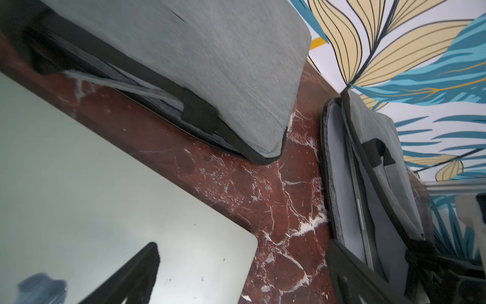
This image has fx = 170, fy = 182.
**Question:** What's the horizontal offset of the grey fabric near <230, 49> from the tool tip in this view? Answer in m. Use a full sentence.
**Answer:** Relative to the jaws, the side-to-side position of the grey fabric near <230, 49> is 0.015 meters left.

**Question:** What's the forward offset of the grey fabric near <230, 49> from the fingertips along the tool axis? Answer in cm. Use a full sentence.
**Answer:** Ignoring sideways offset, the grey fabric near <230, 49> is ahead of the fingertips along the gripper's pointing direction by 18.2 centimeters.

